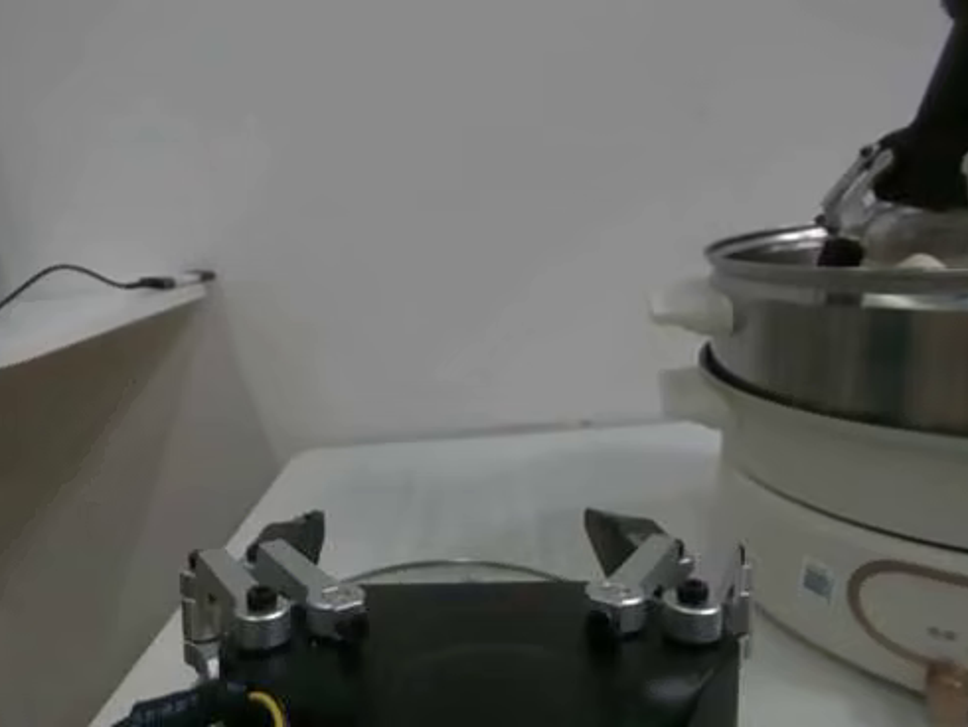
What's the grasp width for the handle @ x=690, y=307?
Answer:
about 0.045 m
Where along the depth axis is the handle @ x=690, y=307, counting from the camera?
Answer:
about 0.388 m
